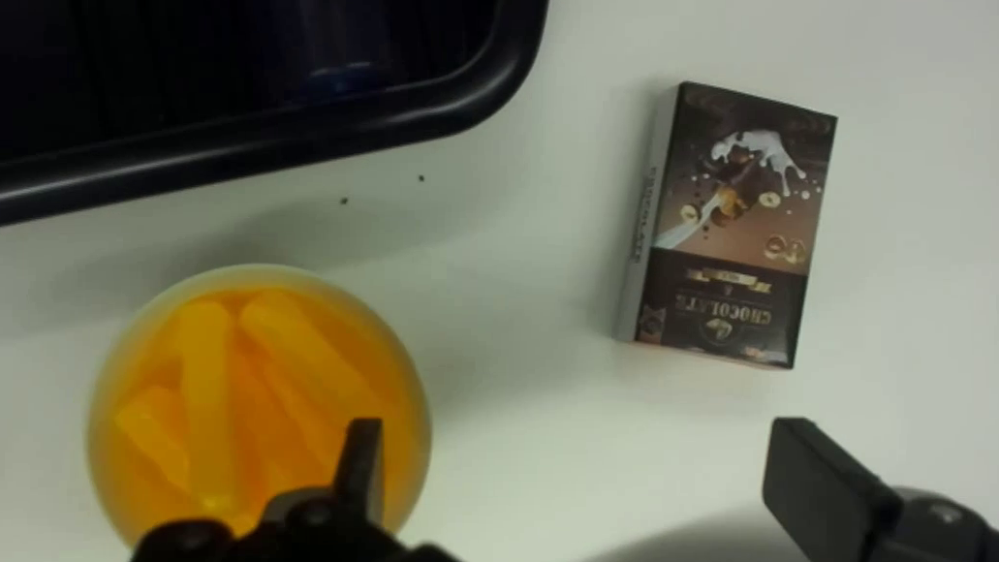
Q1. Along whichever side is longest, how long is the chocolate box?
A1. Somewhere around 0.08 meters.

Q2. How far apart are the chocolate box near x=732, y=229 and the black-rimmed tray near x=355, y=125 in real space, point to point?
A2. I get 0.11 meters.

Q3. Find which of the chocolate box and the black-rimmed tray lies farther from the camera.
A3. The farther one is the chocolate box.

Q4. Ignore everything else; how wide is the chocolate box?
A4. Looks like 0.05 meters.

